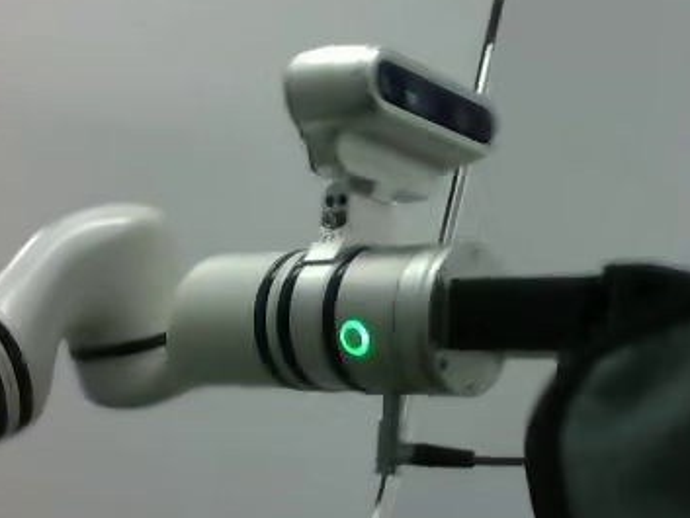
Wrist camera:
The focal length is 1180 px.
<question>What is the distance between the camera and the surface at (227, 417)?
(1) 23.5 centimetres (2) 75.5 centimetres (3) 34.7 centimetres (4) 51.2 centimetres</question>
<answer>2</answer>
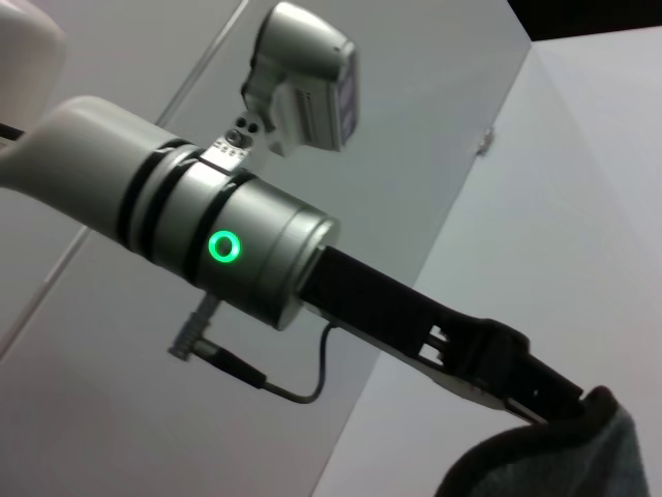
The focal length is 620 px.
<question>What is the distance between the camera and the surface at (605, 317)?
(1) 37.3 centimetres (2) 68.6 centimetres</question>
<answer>2</answer>
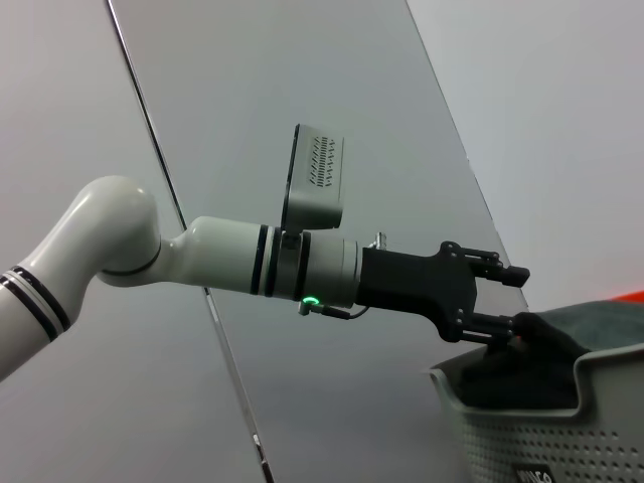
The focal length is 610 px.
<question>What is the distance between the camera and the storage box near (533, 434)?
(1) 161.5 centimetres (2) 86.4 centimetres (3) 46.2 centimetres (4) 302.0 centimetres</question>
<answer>3</answer>
